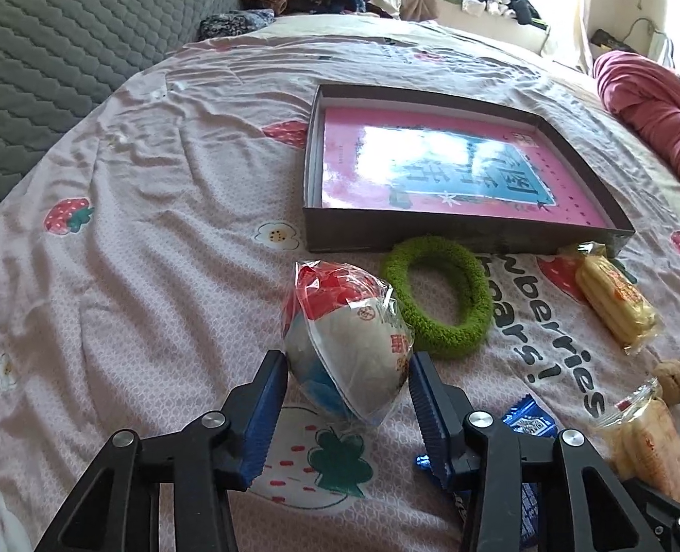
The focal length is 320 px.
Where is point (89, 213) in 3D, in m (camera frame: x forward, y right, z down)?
(0.219, -0.228, -0.056)

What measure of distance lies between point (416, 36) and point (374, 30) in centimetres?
14.5

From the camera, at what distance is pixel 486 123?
1.151 feet

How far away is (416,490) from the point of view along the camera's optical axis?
4.59 inches

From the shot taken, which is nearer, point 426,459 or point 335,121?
point 426,459

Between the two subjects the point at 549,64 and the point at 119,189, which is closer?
the point at 119,189

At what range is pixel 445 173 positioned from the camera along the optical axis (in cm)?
27.2

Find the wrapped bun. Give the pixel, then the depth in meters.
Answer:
(348, 346), 0.108 meters

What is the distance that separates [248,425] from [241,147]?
28.2cm

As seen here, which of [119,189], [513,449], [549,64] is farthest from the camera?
[549,64]

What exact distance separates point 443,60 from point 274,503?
2.472ft

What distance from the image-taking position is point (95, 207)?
0.223 m

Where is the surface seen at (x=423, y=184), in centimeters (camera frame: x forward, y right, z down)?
(25.9, 7.1, -7.8)

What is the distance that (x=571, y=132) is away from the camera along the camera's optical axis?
381 mm

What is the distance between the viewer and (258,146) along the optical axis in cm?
29.0

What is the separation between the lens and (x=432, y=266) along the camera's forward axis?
0.203m

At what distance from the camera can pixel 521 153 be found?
314mm

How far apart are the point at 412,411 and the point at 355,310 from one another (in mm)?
66
